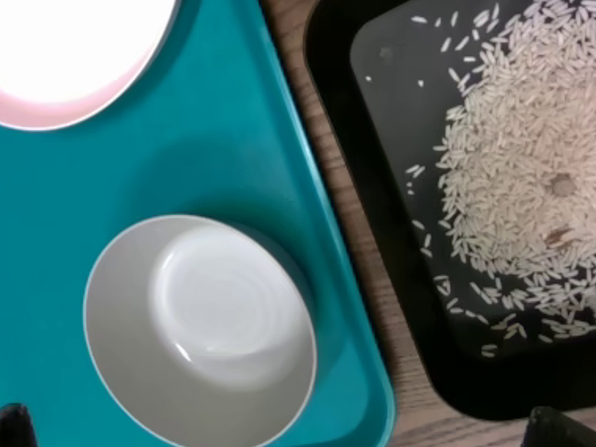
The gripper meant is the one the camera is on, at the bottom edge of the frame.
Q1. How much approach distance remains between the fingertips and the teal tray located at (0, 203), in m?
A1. around 0.229 m

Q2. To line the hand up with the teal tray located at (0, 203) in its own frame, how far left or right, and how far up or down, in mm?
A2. left 175 mm, down 36 mm

